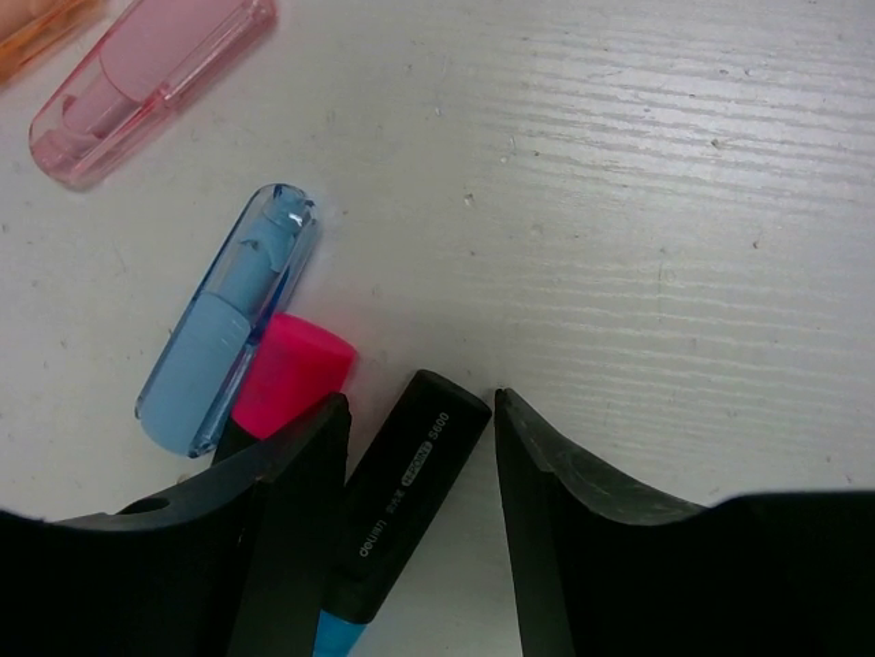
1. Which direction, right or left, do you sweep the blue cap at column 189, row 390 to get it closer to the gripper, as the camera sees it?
Right.
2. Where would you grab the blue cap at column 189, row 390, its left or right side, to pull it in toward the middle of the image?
Right.
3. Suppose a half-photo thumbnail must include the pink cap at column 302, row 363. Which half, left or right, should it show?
Left.
